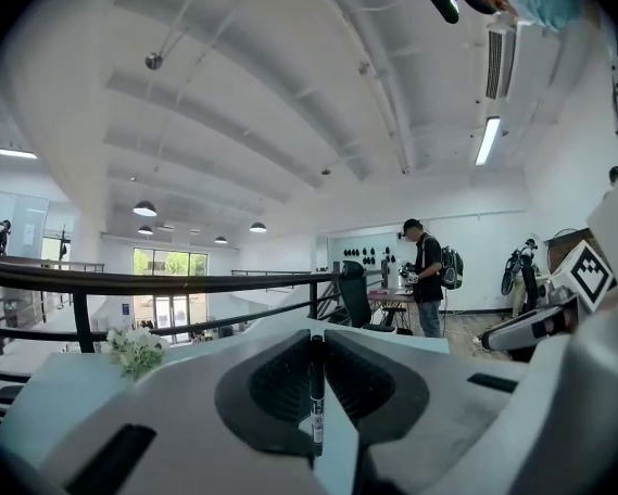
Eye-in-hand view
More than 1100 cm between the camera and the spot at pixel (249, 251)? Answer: Nope.
